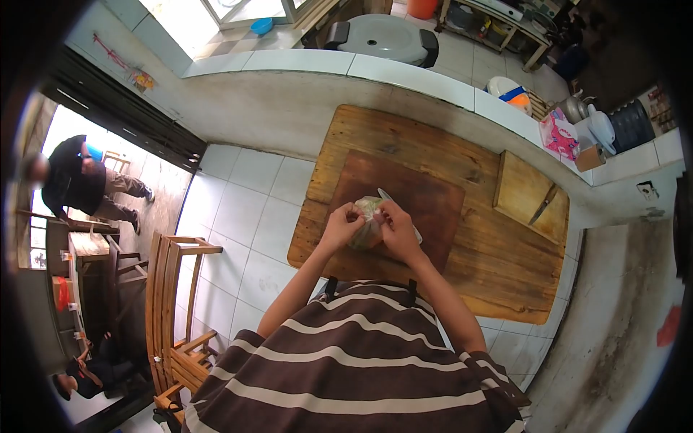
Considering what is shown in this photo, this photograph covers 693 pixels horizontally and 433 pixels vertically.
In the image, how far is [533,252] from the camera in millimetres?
665

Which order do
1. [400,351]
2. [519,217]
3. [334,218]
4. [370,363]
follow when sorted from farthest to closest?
[519,217] → [334,218] → [400,351] → [370,363]

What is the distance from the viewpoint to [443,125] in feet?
2.219

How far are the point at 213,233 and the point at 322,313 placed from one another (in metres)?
1.615

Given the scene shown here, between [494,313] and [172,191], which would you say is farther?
[172,191]

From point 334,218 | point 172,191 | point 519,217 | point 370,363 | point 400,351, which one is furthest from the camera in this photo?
point 172,191

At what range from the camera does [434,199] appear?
67.1cm

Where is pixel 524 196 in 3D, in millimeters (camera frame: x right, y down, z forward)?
(635, -110, 631)

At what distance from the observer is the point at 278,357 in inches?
9.89

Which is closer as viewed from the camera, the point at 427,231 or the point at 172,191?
the point at 427,231

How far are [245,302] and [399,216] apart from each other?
1.489 m

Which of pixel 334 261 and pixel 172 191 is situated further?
pixel 172 191

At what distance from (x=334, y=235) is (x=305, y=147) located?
1047 millimetres

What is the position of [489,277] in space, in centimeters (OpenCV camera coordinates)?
(48.6, 18.1, 66.0)

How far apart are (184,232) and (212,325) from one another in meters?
0.850

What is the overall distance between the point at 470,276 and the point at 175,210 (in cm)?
240.1

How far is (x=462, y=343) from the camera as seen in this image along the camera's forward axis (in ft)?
1.130

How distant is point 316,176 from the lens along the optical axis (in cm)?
70.9

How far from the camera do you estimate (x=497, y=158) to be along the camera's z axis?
27.61 inches

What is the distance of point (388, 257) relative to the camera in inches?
26.11

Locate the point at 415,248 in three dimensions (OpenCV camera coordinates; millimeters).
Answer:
(130, 45, 441)

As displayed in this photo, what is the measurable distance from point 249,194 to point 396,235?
1.444m

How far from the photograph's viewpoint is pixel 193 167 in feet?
5.246
